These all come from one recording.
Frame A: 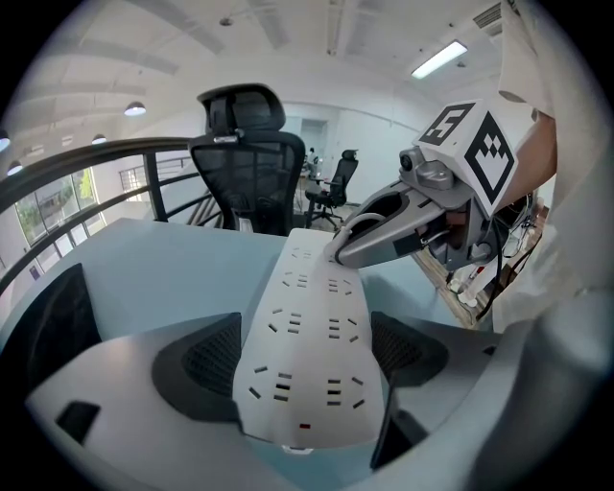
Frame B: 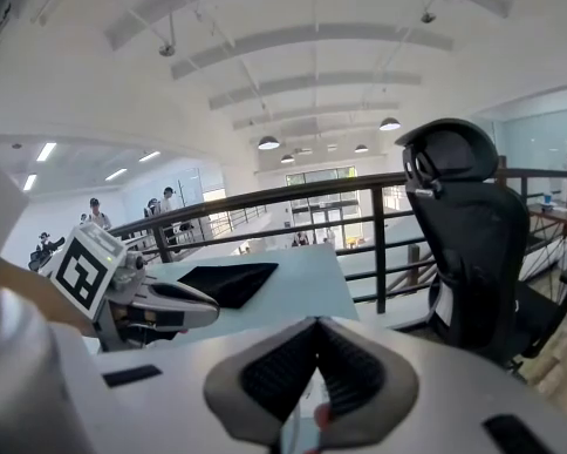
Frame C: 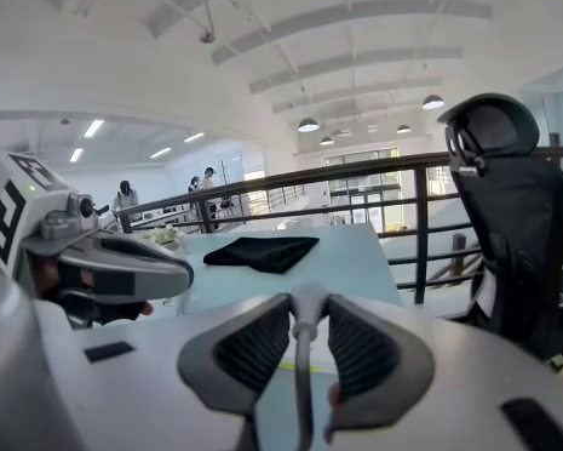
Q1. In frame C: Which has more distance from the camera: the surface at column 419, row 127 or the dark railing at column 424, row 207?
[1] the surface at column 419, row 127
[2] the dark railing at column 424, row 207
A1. [1] the surface at column 419, row 127

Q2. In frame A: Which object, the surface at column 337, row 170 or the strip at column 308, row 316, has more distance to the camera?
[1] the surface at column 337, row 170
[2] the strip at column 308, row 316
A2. [1] the surface at column 337, row 170

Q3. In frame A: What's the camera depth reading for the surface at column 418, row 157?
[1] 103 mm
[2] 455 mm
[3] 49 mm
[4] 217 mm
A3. [1] 103 mm

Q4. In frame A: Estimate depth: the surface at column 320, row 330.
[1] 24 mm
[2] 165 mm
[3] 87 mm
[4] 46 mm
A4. [3] 87 mm

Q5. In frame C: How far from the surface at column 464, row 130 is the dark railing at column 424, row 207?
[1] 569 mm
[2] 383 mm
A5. [1] 569 mm

